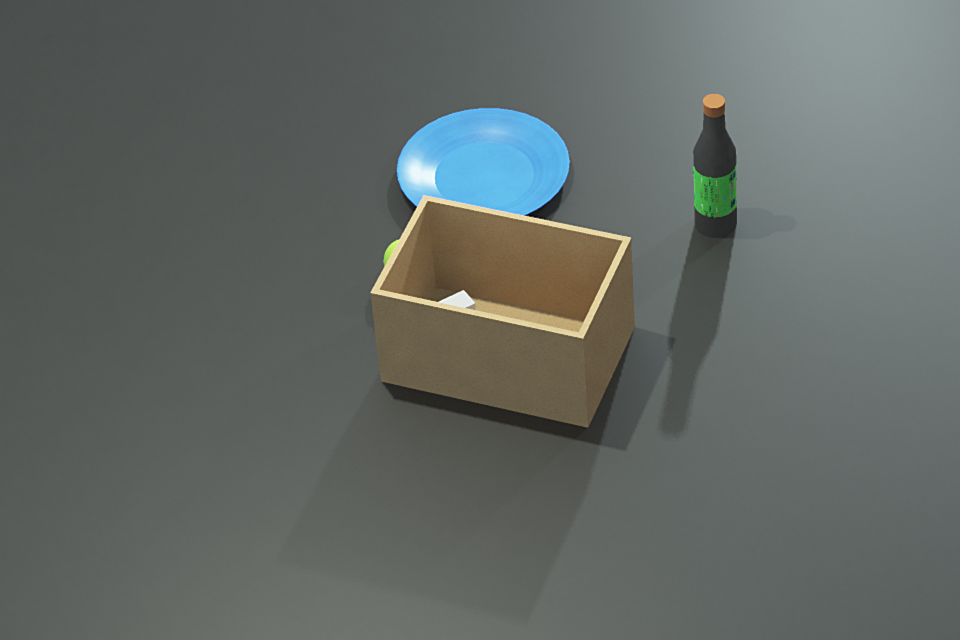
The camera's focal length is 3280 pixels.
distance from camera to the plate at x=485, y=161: 480 cm
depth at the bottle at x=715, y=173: 457 cm
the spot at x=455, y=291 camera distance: 461 cm
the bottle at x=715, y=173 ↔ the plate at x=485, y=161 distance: 39 cm
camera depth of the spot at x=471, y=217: 449 cm
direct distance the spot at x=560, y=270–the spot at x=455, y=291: 18 cm
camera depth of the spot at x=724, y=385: 445 cm
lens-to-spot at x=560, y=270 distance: 450 cm
